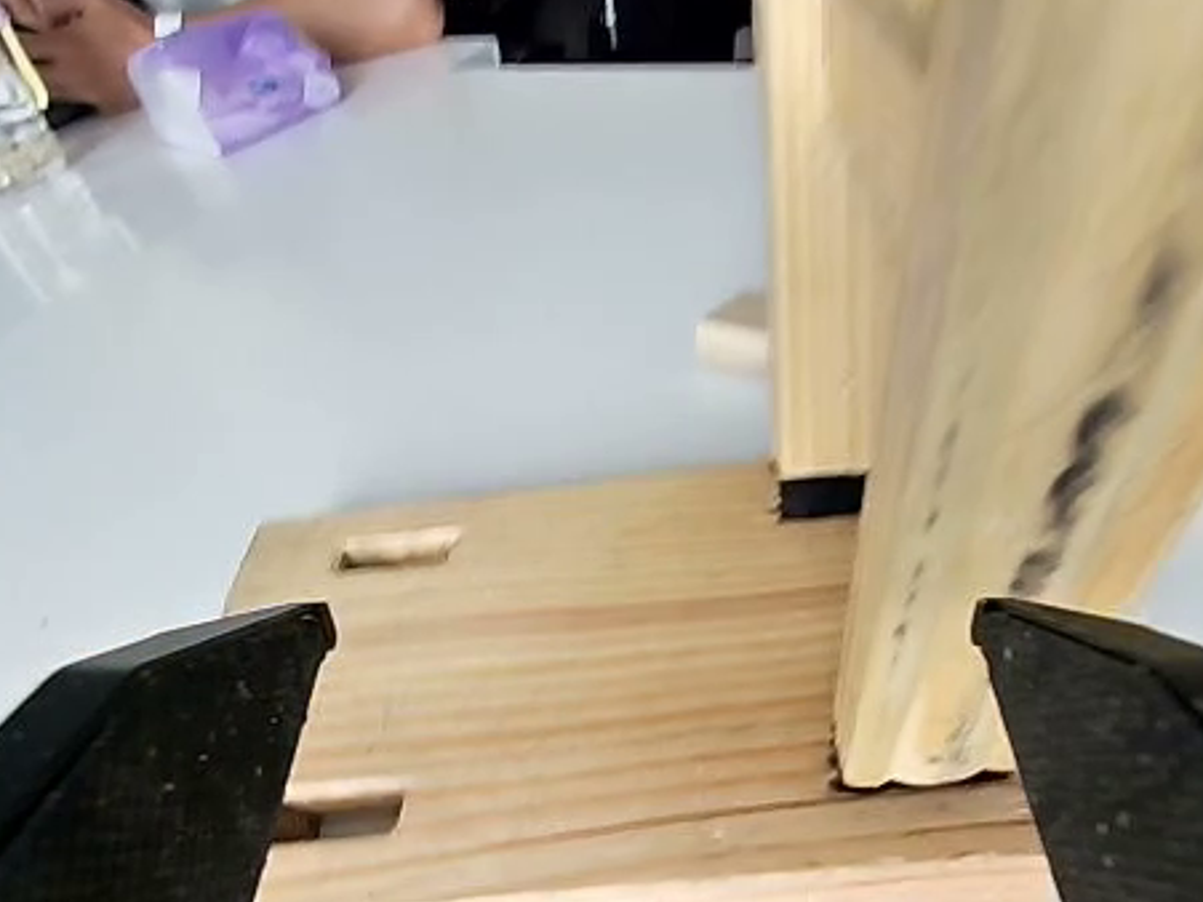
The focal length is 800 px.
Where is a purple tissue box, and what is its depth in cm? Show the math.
Position in the image: (220, 84)
Edge pixels: (151, 116), (308, 43)
Size in pixels = sqrt((308 - 151)^2 + (116 - 43)^2) = 173 px
Physical size: about 13.2 cm
Distance = focal length * physical size / size in pixels = 800 * 13.2 / 173 = 61.0 cm
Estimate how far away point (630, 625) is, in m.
0.21
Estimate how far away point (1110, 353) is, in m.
0.09
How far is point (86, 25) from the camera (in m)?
0.70
